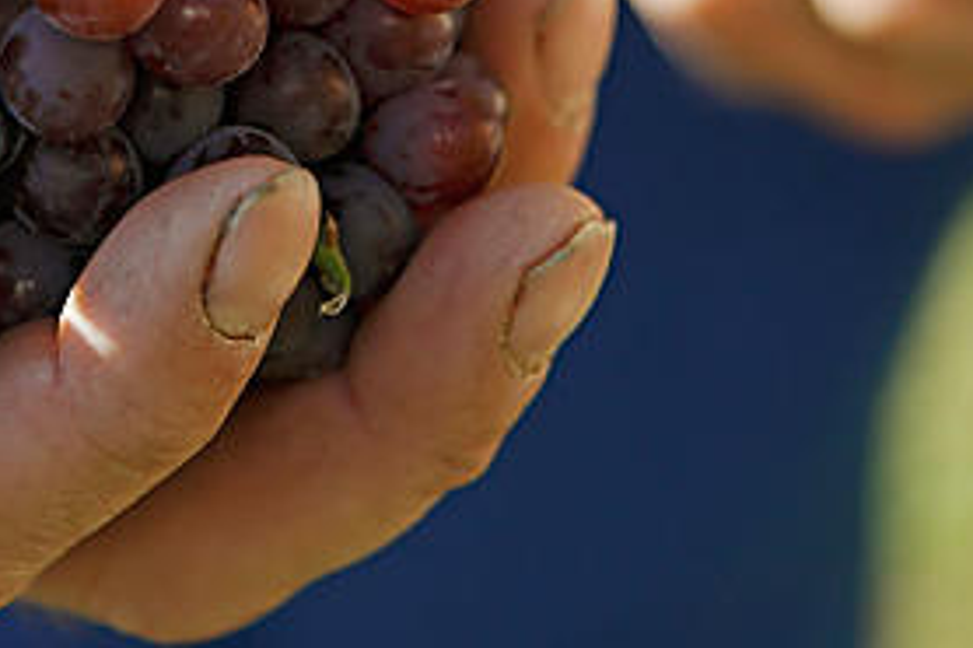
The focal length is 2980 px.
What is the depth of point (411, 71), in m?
0.299
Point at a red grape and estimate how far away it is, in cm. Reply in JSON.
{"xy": [439, 138], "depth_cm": 29.4}
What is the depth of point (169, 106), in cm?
28.4
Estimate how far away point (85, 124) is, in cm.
27.4
